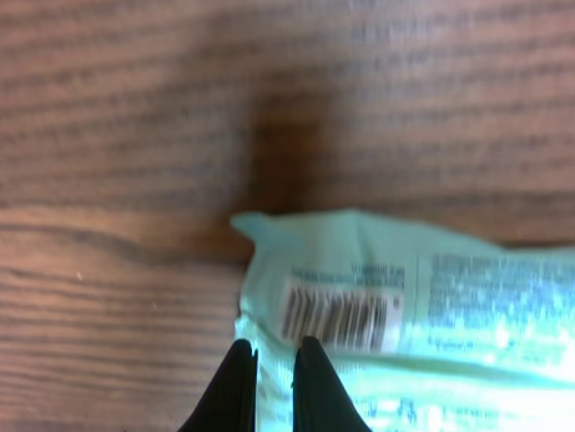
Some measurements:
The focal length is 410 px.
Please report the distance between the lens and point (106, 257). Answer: Its depth is about 4.5 inches.
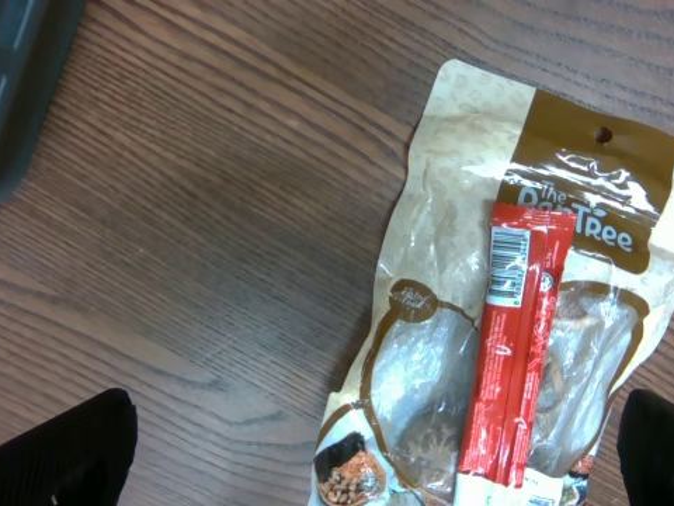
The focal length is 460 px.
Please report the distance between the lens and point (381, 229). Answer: Its depth is about 8.8 inches.
